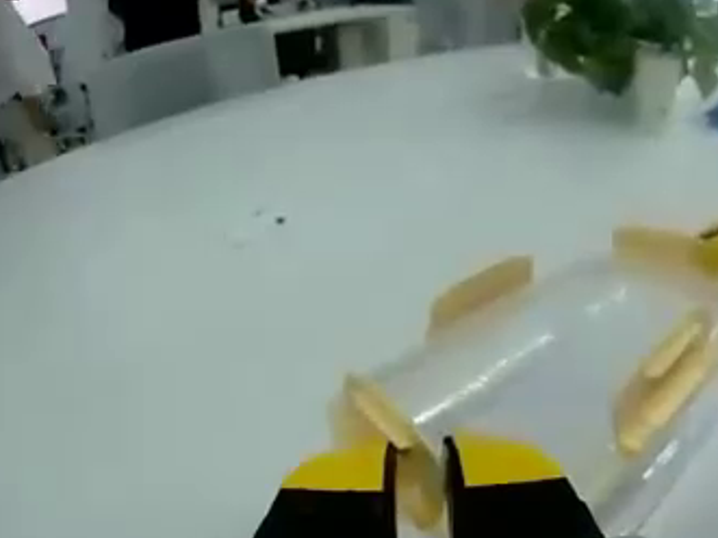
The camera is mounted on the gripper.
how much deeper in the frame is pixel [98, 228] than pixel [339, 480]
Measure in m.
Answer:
0.404 metres
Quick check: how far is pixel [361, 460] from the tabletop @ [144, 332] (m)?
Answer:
0.288 metres
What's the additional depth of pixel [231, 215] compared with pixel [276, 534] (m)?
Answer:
0.399 metres
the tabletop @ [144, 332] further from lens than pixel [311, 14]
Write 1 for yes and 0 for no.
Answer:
0
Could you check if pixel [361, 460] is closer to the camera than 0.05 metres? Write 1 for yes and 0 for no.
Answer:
0
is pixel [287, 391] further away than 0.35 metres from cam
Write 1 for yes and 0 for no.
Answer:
0
